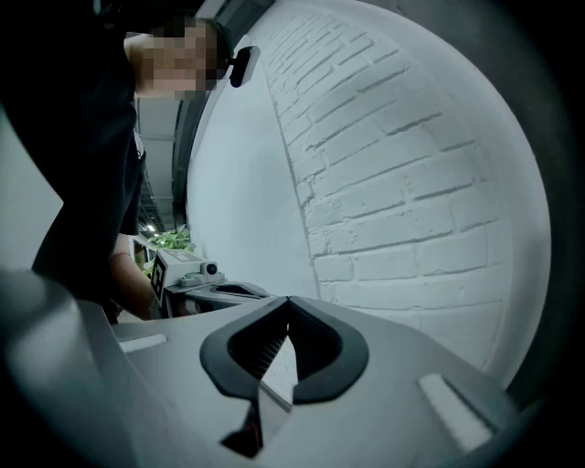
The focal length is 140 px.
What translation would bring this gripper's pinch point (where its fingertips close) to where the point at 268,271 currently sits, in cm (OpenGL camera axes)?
(-8.0, -8.3, -37.1)

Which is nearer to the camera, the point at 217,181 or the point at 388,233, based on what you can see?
the point at 388,233

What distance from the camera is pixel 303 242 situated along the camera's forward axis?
1.140 ft

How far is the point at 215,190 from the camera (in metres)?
0.84

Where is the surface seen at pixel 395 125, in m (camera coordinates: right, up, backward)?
(0.180, 0.188, -0.171)

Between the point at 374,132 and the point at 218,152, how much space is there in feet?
3.09

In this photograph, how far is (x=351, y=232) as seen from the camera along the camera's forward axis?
260 millimetres

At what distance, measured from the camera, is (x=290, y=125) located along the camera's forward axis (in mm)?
339

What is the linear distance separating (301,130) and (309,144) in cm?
5.9

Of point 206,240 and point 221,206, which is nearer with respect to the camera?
point 221,206

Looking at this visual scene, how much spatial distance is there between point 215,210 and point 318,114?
83.9 cm

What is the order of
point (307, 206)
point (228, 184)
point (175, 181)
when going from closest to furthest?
point (307, 206) < point (228, 184) < point (175, 181)

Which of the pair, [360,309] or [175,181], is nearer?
[360,309]

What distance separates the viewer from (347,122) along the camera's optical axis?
0.758ft

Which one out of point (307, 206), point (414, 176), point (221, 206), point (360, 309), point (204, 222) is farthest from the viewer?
point (204, 222)

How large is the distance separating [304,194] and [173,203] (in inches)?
163.07

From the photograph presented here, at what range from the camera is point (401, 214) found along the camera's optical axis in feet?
0.63

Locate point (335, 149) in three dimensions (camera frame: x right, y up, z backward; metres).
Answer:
(0.090, 0.178, -0.262)

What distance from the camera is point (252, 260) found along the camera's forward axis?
54.7 cm

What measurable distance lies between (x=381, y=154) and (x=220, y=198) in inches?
32.13

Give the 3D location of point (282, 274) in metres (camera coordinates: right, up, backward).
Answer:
(-0.031, -0.131, -0.421)

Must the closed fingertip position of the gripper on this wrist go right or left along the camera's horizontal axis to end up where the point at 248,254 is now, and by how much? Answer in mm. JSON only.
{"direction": "left", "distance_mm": 184}

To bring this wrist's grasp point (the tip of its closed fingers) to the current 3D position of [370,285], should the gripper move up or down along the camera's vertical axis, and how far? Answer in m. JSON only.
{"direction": "down", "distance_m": 0.050}

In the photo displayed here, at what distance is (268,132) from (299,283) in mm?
500

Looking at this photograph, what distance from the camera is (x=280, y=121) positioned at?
363mm

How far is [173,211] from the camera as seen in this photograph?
3.04m

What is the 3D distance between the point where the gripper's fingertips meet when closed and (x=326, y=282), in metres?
0.23
